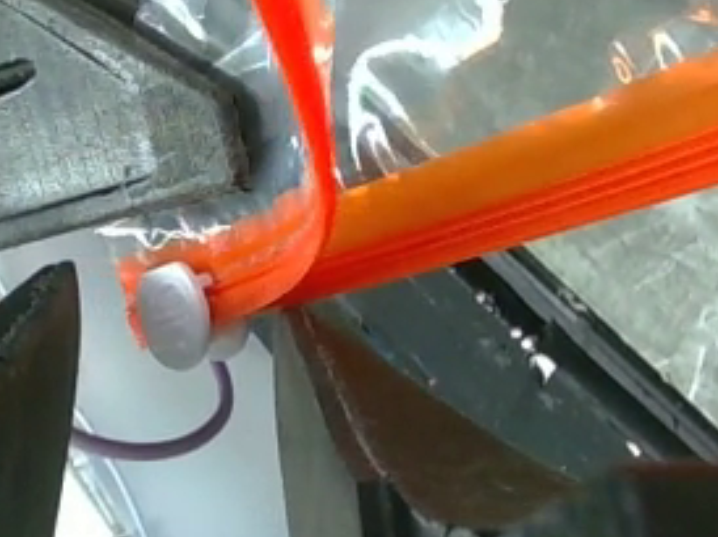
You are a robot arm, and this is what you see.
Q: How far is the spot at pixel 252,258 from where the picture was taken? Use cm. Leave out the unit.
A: 12
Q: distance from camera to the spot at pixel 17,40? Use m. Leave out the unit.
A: 0.14
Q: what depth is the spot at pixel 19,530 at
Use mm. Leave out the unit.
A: 109
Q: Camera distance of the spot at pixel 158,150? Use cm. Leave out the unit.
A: 13
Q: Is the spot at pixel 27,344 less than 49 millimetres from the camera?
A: no
